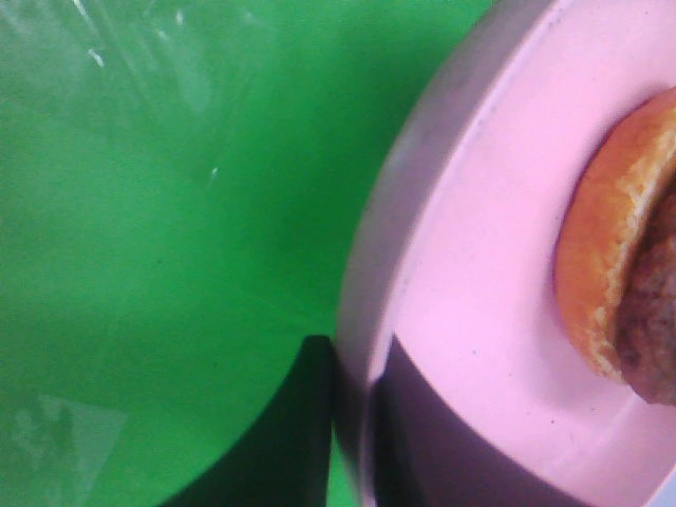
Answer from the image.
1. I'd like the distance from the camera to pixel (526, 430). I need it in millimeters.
168mm
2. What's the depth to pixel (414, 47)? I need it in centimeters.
21.4cm
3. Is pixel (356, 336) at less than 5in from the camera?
Yes
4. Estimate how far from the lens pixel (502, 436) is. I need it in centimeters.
16.2cm
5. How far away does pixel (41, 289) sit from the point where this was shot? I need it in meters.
0.167m
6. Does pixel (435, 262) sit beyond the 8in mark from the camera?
No
